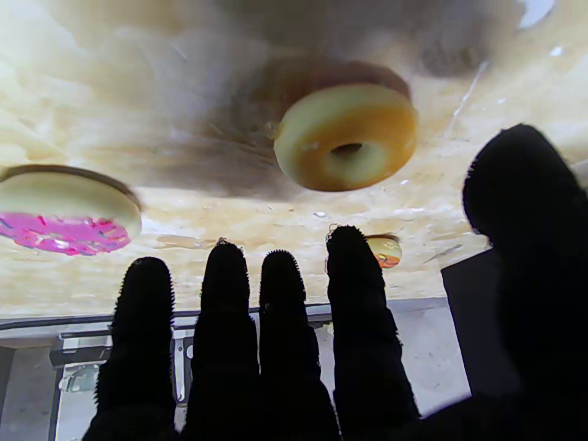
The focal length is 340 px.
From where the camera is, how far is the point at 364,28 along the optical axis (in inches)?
3.45

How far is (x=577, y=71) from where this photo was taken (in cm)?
10.5

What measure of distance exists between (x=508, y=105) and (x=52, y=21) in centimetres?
14.2

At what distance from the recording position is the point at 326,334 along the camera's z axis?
569 mm

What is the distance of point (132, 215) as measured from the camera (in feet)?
0.515

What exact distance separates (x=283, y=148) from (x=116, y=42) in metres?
0.052

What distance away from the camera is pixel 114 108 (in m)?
0.109

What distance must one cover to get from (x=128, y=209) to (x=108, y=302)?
0.971ft

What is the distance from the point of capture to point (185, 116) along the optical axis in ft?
0.376

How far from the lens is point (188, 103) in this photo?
10.9 centimetres

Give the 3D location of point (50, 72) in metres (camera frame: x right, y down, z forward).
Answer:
(-0.067, -0.041, 0.095)

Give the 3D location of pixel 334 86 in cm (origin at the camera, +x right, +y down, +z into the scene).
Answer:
(1.3, -4.2, 10.5)

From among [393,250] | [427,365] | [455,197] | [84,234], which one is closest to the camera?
[84,234]

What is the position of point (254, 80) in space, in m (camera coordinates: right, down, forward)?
(-0.012, -0.042, 0.102)

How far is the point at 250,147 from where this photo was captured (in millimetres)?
133

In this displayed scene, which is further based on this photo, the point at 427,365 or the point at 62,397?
the point at 427,365

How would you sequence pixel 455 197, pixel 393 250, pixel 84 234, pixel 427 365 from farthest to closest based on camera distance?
pixel 427 365 → pixel 393 250 → pixel 455 197 → pixel 84 234

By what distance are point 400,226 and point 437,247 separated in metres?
0.082

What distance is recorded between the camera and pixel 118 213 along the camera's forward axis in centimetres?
14.6

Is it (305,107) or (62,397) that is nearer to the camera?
(305,107)

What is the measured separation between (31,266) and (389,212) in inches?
10.32

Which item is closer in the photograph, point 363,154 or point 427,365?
point 363,154

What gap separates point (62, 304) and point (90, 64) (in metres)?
0.378
